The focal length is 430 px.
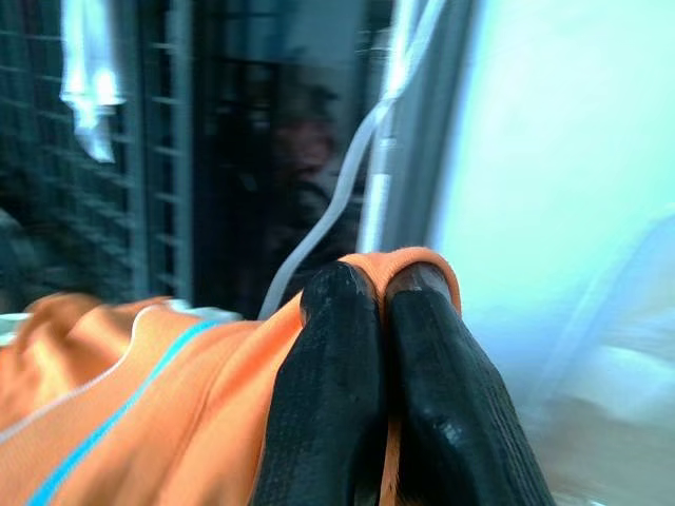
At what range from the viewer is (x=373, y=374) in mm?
61

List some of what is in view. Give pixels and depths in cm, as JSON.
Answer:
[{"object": "orange hem", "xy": [430, 254], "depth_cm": 8.9}]

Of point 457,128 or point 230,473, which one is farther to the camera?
point 457,128

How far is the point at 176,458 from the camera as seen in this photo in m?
0.099

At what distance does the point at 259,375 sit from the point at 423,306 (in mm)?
42

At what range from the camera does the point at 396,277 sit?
0.084m

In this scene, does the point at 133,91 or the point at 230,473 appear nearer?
the point at 230,473

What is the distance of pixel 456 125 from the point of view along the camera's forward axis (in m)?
0.647

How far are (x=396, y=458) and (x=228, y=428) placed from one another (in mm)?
42

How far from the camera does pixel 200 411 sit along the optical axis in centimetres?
10.3

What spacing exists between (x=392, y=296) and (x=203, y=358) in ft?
0.210

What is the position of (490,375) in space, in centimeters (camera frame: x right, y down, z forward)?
(2.3, 1.9, 6.3)

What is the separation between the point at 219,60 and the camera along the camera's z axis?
968mm

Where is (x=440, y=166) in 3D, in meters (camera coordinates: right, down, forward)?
(0.163, -0.130, 0.678)

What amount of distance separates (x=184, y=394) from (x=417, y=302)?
0.070 m

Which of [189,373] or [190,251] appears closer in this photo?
[189,373]

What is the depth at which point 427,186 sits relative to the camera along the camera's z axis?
69.3cm

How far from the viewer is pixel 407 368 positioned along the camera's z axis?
0.210ft
